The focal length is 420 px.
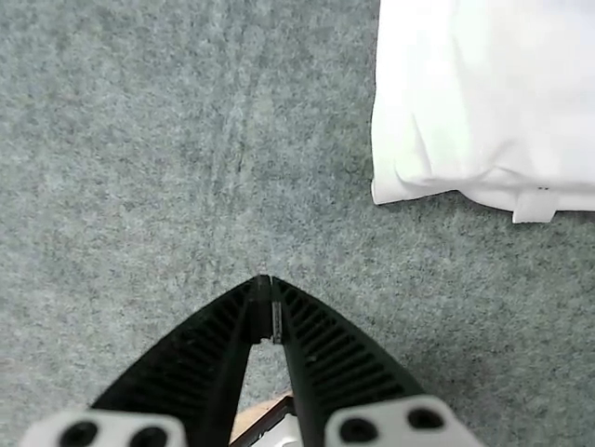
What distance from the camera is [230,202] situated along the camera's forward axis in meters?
0.179

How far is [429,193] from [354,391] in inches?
4.27

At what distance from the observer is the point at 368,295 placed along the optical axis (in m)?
0.191

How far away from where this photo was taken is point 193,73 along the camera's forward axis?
6.42 inches

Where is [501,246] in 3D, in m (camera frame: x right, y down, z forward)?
(0.092, 0.012, 0.182)

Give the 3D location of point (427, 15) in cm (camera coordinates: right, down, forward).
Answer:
(5.1, -7.4, 15.5)

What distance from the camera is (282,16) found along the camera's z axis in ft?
0.512

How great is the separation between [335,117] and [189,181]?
65 mm

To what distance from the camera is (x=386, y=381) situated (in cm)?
8.5

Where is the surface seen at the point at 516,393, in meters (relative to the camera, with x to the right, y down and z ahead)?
(0.112, 0.085, 0.205)

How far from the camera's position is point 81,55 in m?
0.162

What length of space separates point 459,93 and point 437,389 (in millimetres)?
138

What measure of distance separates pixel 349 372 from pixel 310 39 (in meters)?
0.121

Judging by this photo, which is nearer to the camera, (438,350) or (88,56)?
(88,56)

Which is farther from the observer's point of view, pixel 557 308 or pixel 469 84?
pixel 557 308

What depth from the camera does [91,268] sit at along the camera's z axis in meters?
0.192

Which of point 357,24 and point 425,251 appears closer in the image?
point 357,24

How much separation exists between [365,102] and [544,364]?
149 mm

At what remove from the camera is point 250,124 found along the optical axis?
0.169m

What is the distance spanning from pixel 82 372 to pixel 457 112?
0.210 metres

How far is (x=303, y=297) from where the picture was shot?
0.388ft
